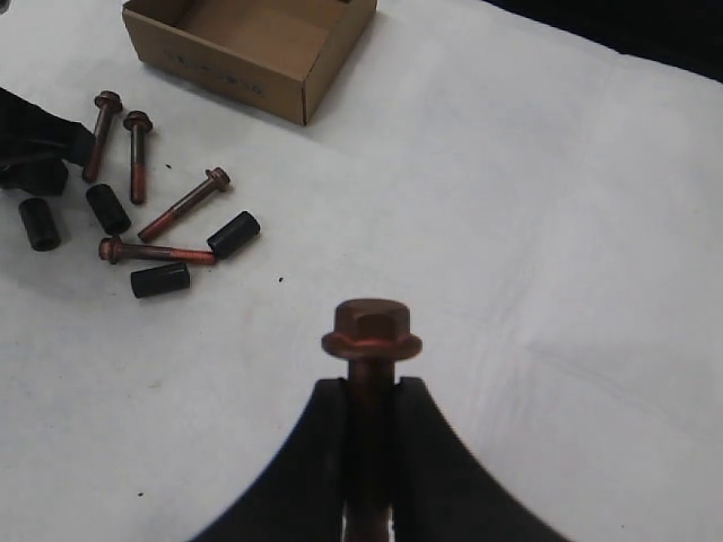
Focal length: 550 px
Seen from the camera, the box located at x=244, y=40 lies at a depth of 46cm.
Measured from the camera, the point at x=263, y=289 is 38cm away.
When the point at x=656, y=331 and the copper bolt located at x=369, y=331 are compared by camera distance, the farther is the point at x=656, y=331.
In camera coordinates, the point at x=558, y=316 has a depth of 38cm.
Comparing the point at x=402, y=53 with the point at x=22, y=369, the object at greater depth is the point at x=402, y=53.
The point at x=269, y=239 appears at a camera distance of 39cm.
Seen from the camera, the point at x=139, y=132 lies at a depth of 41cm.
